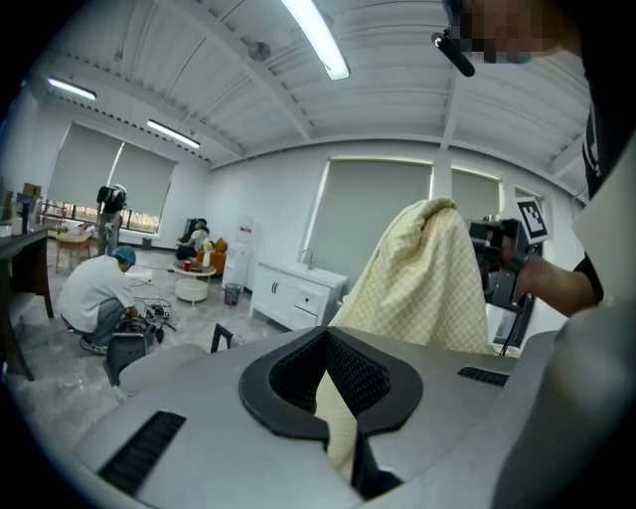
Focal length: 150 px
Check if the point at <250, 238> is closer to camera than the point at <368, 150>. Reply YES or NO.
NO

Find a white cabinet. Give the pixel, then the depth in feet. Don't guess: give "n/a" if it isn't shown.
<293, 299>, 5.0 ft

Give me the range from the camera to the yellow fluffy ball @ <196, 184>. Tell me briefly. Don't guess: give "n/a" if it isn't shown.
n/a

